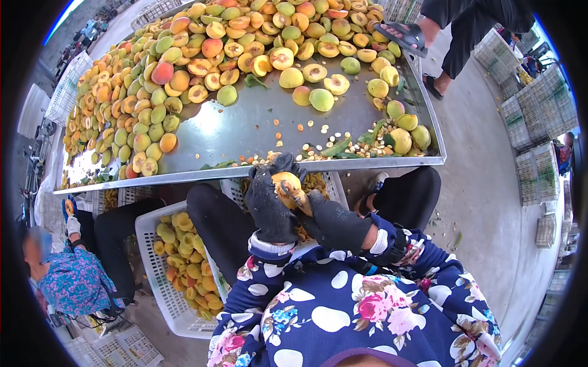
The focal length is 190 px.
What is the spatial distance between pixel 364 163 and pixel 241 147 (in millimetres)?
291

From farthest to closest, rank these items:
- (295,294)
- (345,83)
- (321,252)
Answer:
(345,83) > (321,252) > (295,294)

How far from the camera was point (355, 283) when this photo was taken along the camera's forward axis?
0.758 ft

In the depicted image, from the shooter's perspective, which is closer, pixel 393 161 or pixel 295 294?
pixel 295 294

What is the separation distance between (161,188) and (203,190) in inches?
22.50

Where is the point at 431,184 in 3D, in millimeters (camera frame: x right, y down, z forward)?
(329, 7, 381)

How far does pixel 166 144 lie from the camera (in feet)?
1.389

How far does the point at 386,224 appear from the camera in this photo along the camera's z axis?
25.8 cm

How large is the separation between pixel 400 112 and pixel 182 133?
0.612 meters

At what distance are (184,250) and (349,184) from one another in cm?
73.1

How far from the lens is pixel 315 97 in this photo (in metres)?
0.433

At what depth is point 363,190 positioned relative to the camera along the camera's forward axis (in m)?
0.817

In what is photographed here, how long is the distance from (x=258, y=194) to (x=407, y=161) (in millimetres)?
339

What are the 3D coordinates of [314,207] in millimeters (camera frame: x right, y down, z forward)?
(24, 40, 280)

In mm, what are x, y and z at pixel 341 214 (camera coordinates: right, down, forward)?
(64, 51, 273)

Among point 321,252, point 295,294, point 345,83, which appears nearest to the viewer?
point 295,294

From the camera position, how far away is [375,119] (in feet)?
1.515

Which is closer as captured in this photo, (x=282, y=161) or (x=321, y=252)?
(x=282, y=161)

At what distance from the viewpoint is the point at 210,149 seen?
448 millimetres

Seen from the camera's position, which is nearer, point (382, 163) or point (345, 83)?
point (382, 163)

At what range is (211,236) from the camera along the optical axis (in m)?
0.360

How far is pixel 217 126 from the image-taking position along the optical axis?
458mm

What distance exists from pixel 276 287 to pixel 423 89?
634 millimetres
